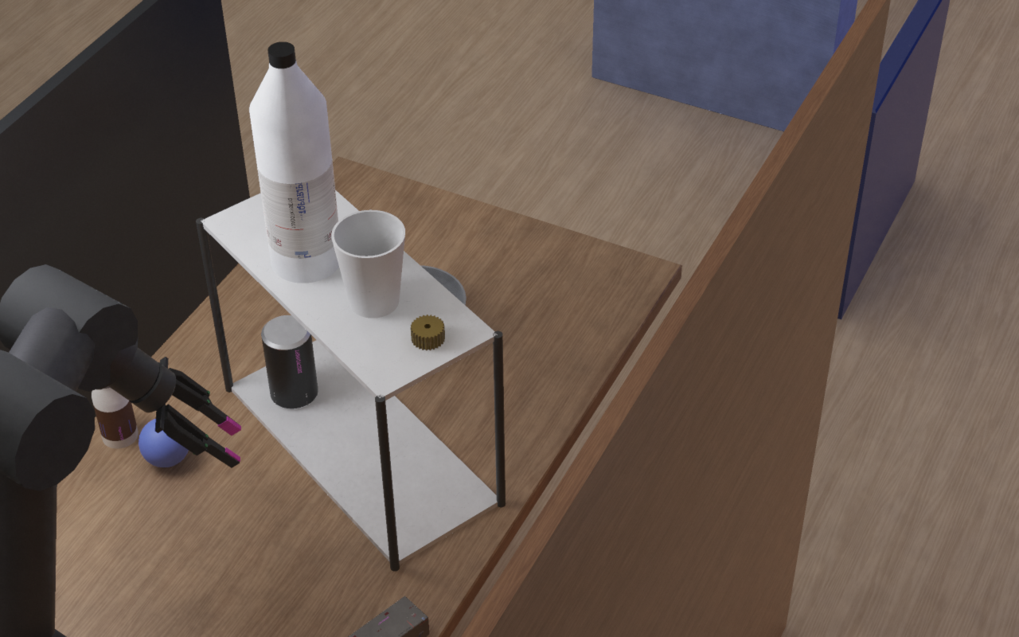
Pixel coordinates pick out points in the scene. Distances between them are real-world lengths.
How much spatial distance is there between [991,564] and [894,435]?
342 millimetres

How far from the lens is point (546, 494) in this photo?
3.243m

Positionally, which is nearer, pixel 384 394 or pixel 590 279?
pixel 384 394

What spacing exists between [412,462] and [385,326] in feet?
0.992

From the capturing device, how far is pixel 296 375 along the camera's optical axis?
2.299 m

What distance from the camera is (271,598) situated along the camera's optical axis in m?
2.122

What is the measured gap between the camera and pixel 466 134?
4059mm

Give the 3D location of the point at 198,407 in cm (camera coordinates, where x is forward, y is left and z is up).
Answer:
(208.7, 37.8, -10.8)

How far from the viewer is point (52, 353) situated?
1.799 metres

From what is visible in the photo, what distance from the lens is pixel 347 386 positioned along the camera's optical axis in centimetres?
237.7

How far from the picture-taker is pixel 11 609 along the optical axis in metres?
1.817

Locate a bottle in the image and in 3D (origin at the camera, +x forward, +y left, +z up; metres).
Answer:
[115,418], at (2.268, 0.522, -0.132)

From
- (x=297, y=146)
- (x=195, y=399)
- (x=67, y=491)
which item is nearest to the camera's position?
(x=297, y=146)

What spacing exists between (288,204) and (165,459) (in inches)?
17.43

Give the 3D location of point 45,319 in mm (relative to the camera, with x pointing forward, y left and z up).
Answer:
(1863, 504, -1)

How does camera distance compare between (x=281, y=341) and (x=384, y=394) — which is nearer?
(x=384, y=394)

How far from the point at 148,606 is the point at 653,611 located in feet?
2.057

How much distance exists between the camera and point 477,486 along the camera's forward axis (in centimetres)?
224.2

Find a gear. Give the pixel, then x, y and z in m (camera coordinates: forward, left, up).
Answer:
(427,332), at (1.994, 0.095, -0.016)
